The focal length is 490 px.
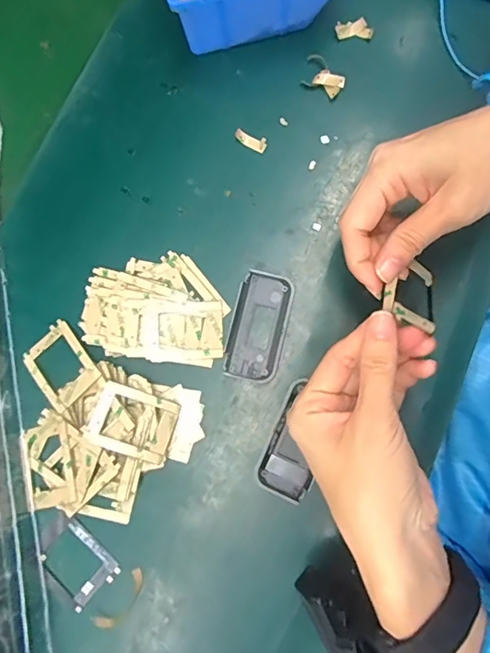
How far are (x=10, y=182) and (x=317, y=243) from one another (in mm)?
246

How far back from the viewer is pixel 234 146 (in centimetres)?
36.9

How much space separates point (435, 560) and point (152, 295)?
0.774ft

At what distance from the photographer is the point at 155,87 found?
37.9cm

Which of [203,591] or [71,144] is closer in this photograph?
[203,591]

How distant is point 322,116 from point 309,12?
7.8 cm

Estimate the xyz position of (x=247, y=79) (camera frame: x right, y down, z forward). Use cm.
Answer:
(0.2, -19.7, 37.3)

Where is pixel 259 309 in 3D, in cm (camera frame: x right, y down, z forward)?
(1.1, -1.3, 35.3)

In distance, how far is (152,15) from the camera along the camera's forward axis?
0.380 m

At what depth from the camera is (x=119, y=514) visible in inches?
13.81

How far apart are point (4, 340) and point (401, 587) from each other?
0.299 metres

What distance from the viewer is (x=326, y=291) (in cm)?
35.5

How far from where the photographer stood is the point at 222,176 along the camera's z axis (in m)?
0.368

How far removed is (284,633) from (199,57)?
16.43 inches

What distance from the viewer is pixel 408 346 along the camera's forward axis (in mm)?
274

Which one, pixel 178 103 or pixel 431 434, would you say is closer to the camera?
pixel 431 434

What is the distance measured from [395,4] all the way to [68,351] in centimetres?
37.5

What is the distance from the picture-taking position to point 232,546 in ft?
1.130

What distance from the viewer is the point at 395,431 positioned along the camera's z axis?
9.77 inches

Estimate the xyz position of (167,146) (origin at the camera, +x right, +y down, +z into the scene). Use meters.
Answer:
(-0.060, -0.141, 0.374)
